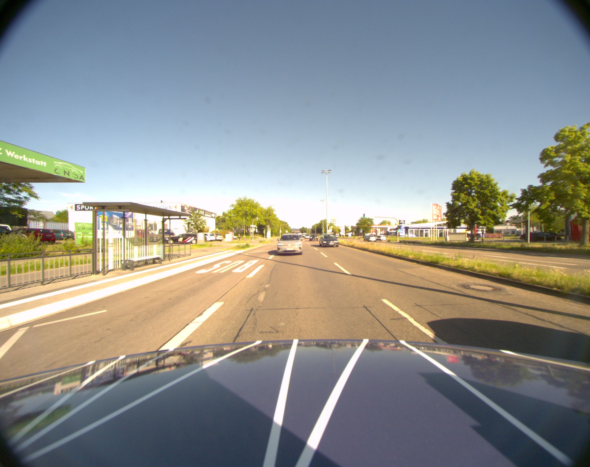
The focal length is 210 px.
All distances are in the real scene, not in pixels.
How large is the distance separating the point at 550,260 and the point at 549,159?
14149mm

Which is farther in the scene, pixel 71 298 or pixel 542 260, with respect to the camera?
pixel 542 260

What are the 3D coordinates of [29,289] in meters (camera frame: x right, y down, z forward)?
(-7.26, 1.46, 5.63)

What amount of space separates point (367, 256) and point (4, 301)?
1536 centimetres

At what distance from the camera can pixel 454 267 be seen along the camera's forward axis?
8.04 m

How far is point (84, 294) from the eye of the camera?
5.73 m

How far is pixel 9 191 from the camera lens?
32211 mm

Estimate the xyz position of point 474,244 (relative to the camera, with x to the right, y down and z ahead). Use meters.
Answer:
(25.37, 1.23, 29.39)

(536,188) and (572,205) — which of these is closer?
(572,205)

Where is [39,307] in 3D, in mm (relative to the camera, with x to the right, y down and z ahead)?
(-5896, 1630, 4760)

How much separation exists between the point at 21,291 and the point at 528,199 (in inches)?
1367

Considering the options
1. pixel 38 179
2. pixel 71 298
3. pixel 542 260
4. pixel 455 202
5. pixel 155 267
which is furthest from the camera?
pixel 455 202

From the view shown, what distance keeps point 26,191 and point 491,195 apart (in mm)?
68509

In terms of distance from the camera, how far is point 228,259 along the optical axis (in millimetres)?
14910

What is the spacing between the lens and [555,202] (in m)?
19.7

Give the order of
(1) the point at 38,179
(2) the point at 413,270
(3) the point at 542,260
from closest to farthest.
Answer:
(2) the point at 413,270 < (3) the point at 542,260 < (1) the point at 38,179

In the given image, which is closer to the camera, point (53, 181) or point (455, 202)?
point (53, 181)

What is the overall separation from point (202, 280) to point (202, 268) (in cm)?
353

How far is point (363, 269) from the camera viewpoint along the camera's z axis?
951 cm

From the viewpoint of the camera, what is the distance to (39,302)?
5.05 metres

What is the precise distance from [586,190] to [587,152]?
337cm

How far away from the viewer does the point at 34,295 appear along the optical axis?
5568 mm

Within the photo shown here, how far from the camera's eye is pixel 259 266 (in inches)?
439
